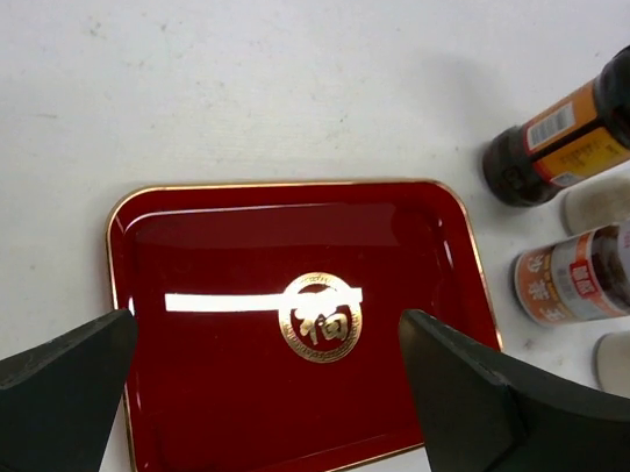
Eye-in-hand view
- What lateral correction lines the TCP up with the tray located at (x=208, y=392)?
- left by 3.4 centimetres
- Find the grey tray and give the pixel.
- There isn't a grey tray in this view.
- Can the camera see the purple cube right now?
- no
